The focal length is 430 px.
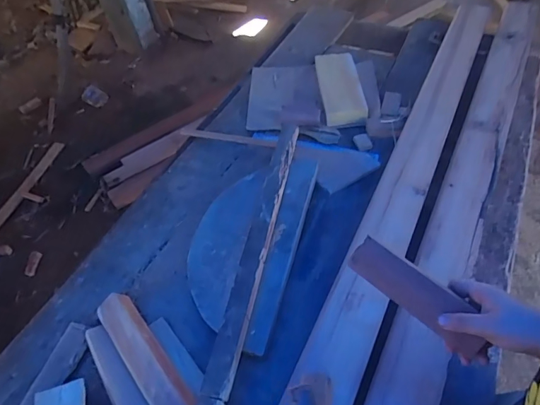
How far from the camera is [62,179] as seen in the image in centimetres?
217.4

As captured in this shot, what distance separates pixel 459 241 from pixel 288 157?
416 mm

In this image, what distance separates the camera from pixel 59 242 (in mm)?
1917

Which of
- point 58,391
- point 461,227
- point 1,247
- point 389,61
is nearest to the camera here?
point 58,391

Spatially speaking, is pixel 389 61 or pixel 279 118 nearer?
pixel 279 118

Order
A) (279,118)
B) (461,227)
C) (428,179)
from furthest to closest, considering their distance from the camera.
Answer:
1. (279,118)
2. (428,179)
3. (461,227)

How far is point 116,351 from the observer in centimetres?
75.4

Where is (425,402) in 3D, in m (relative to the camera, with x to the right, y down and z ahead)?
(0.227, 0.292, 0.604)

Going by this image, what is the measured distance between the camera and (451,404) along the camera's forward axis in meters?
0.67

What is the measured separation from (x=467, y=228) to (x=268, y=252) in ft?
1.27

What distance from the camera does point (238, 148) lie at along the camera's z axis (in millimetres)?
1081

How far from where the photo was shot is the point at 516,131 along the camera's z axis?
3.396 ft

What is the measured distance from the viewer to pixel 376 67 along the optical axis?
1317 millimetres

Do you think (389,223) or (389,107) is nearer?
(389,223)

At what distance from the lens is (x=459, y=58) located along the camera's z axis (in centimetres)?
124.8

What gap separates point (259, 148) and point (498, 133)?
1.881 feet

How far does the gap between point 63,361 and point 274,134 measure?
66.1cm

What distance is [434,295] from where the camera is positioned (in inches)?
19.41

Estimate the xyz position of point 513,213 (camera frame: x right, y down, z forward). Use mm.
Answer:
(530, 23, 879)

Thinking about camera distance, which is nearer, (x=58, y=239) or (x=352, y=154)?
(x=352, y=154)

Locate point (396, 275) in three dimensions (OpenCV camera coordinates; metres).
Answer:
(0.157, 0.090, 0.514)

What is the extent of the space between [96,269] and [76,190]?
1.31m

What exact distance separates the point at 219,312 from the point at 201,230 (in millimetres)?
186
